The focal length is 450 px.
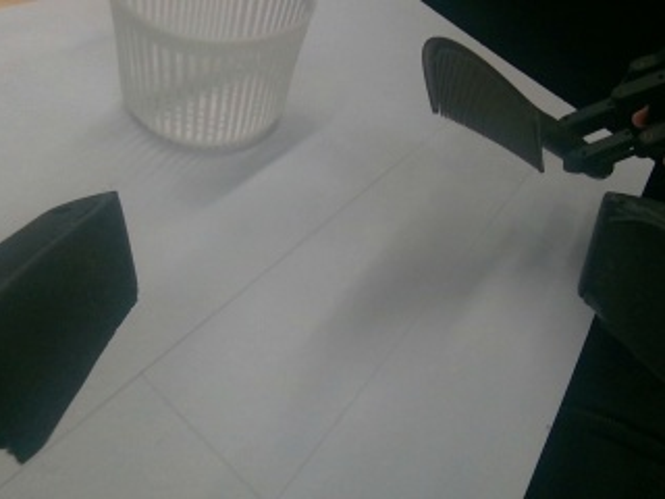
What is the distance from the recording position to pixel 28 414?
6.2 centimetres

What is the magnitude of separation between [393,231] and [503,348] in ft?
0.372

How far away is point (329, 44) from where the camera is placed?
460 mm

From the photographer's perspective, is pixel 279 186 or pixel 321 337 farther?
pixel 279 186

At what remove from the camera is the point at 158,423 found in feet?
0.723

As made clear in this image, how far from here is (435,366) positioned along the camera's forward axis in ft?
0.943

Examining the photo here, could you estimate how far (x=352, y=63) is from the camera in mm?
453

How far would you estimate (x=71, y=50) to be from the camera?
343mm

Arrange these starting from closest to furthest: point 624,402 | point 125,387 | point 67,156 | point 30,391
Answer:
point 30,391 < point 125,387 < point 67,156 < point 624,402

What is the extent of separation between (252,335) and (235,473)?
0.073 m

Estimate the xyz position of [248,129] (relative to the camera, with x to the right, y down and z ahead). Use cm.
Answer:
(-6.2, -8.8, 33.2)

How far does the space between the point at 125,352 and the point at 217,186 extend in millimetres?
129

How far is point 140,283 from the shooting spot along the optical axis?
10.13 inches

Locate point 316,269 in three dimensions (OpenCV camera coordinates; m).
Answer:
(-0.010, 0.013, 0.301)

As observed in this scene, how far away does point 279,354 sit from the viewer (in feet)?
0.852

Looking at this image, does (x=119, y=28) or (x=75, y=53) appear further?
(x=75, y=53)

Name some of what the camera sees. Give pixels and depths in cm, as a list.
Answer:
- comb (485, 98): 23.4 cm
- basket (208, 63): 26.3 cm

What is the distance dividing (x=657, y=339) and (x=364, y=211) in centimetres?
27.7
